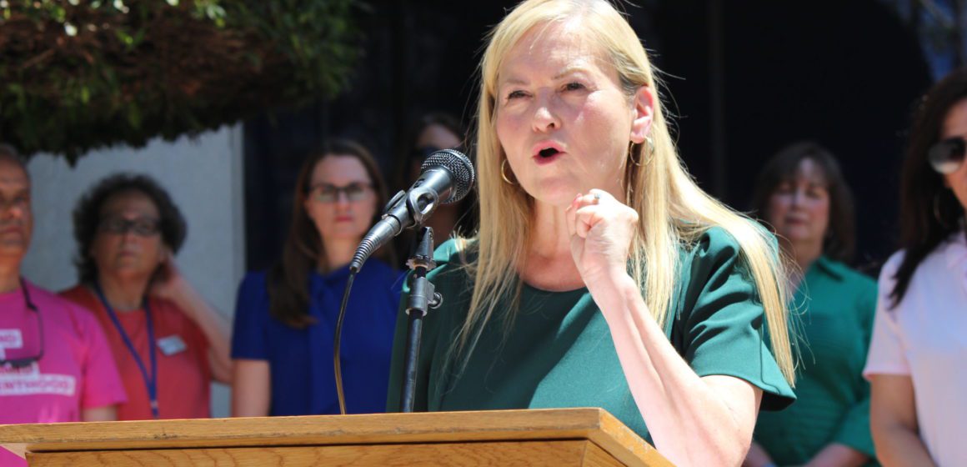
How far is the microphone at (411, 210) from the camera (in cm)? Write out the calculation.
Edge pixels: (349, 267), (474, 178)
Real span across the line of sight ≈ 28.3 cm
Span in pixels = √((474 - 349)² + (267 - 178)²) = 153 px
Focal length ≈ 2460 px
Distance from the camera = focal length · real span / span in pixels = 2460 · 28.3 / 153 = 455.0 cm
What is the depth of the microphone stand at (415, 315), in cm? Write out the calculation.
Edge pixels: (425, 226), (412, 411)
Real span across the line of sight ≈ 33.8 cm
Span in pixels = √((425 - 412)² + (411 - 226)²) = 185 px
Distance from the camera = focal length · real span / span in pixels = 2460 · 33.8 / 185 = 449.4 cm
